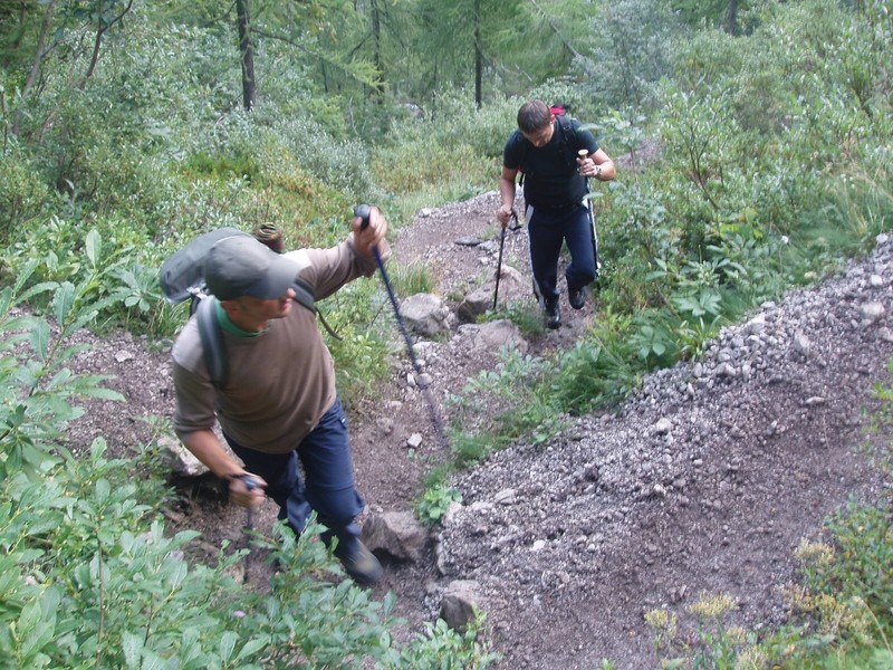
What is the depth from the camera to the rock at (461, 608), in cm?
423.0
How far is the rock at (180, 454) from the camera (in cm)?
513.7
